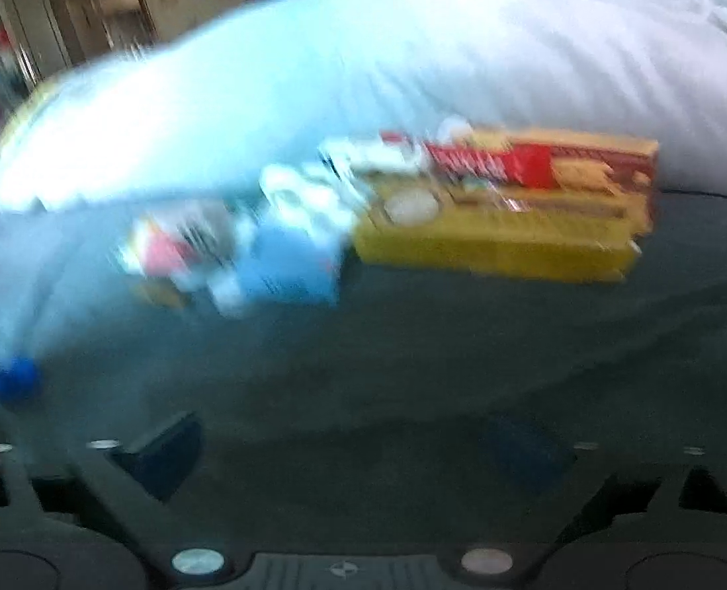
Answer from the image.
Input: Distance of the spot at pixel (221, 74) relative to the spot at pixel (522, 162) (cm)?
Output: 30.7 cm
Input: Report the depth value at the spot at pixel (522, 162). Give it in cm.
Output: 25.4 cm
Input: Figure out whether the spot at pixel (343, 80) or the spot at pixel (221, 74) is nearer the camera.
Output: The spot at pixel (343, 80)
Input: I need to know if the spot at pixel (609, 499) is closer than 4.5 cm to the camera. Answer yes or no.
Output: No
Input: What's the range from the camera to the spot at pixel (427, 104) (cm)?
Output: 31.9 cm
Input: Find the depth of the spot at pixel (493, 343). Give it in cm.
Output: 20.2 cm
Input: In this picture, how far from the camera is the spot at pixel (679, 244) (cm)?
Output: 21.0 cm
